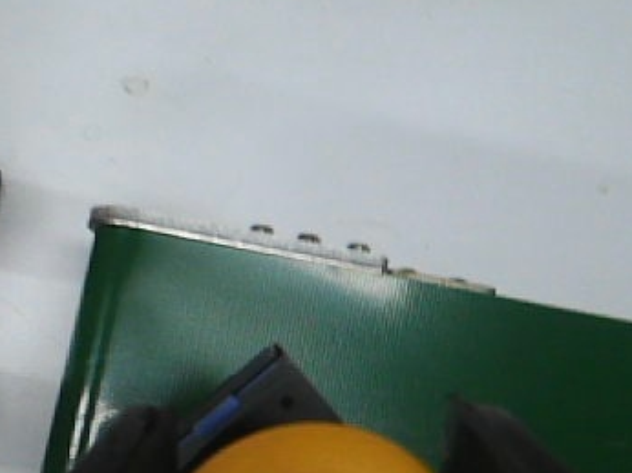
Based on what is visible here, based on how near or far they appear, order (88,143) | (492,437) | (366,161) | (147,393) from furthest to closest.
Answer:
(366,161)
(88,143)
(147,393)
(492,437)

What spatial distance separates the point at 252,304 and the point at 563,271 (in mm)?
147

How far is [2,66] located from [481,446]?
0.251m

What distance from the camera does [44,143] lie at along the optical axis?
11.99 inches

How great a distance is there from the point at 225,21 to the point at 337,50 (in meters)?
0.043

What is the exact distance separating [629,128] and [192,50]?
0.173 meters

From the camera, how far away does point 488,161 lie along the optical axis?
0.340 meters

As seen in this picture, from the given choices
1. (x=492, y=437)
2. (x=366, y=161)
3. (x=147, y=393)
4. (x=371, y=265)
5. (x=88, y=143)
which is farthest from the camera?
(x=366, y=161)

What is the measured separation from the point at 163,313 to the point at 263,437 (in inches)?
4.90

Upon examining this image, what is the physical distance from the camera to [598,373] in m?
0.254

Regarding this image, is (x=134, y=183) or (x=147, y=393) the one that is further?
(x=134, y=183)

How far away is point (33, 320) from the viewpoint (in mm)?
290

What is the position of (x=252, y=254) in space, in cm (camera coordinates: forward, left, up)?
(24.0, 1.7, -0.5)

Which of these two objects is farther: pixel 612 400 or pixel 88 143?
pixel 88 143

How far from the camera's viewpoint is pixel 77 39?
31.7 centimetres

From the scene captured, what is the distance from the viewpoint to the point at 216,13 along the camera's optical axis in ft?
1.086

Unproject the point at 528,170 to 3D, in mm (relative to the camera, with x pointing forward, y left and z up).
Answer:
(343, -81, 25)

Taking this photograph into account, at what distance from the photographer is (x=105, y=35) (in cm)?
31.9

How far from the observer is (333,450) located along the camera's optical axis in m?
0.107

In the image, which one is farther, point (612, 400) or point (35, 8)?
point (35, 8)

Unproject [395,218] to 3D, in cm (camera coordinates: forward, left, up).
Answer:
(32.6, -2.9, 0.7)

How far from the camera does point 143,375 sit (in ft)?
0.742

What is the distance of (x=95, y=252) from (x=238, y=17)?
0.132m
